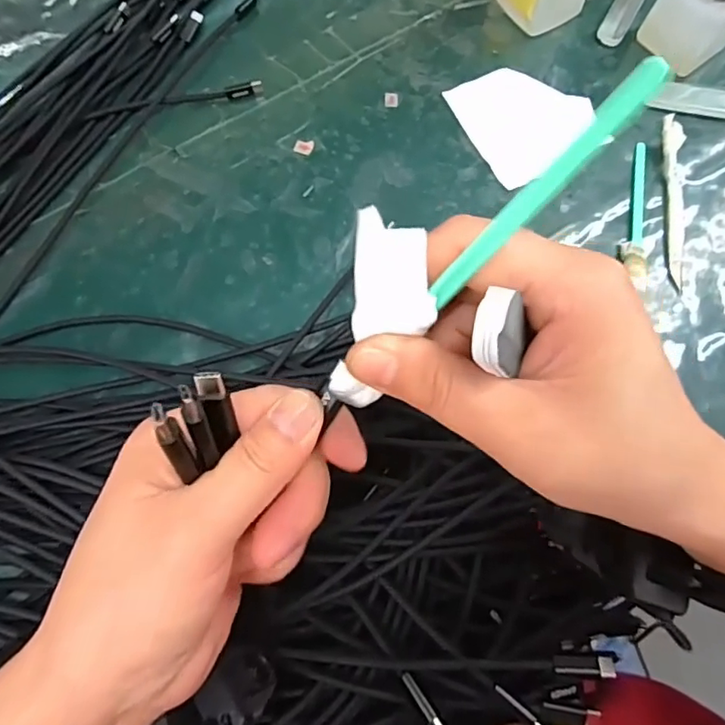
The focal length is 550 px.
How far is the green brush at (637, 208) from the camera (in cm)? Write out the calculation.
Edges: (638, 142), (639, 291)
Actual size parallel to the image plane ≈ 10.0 cm
Size in the image = √((639 - 638)² + (291 - 142)²) = 149 px
Distance = focal length × actual size / size in the image = 550 × 10.0 / 149 = 36.9 cm
